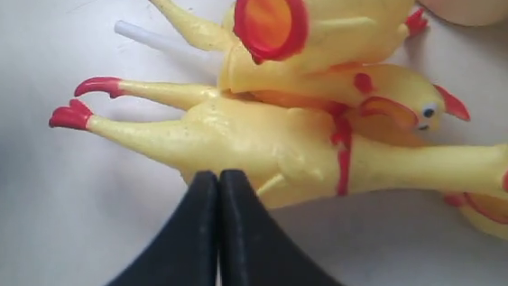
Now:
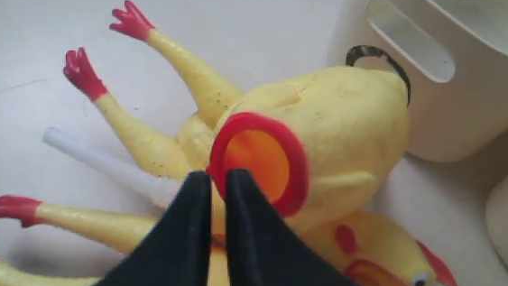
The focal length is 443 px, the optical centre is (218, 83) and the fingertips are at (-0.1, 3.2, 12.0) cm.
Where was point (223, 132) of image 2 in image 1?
out of view
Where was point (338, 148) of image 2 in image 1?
out of view
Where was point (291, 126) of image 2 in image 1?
out of view
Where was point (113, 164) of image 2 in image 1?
[169, 43]
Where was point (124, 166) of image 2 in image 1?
[178, 44]
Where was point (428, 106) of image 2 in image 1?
out of view
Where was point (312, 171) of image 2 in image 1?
[310, 16]
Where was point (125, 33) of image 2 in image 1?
out of view
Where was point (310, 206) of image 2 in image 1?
[312, 45]
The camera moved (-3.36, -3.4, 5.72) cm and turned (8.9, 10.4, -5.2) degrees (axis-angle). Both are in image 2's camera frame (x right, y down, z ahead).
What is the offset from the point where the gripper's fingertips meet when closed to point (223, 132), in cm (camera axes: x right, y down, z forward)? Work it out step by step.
In image 1: out of view, so can't triangulate
Estimated depth ≈ 21.1 cm
Right of the camera = (x − centre x) × depth / focal length = (223 − 218) × 21.1 / 443 = 0.2 cm
Down from the camera = (y − centre y) × depth / focal length = (132 − 83) × 21.1 / 443 = 2.3 cm
From the fingertips = (right, down, depth) − fingertips = (0.2, 2.3, 21.1) − (-0.1, 3.2, 12.0) = (0.3, -0.9, 9.1) cm
Would the fingertips close on that exact spot? no
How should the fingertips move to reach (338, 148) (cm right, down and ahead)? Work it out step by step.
In image 1: out of view, so can't triangulate
Estimated depth ≈ 20.5 cm
Right of the camera = (x − centre x) × depth / focal length = (338 − 218) × 20.5 / 443 = 5.6 cm
Down from the camera = (y − centre y) × depth / focal length = (148 − 83) × 20.5 / 443 = 3.0 cm
From the fingertips = (right, down, depth) − fingertips = (5.6, 3.0, 20.5) − (-0.1, 3.2, 12.0) = (5.7, -0.2, 8.5) cm
Would the fingertips close on that exact spot? no
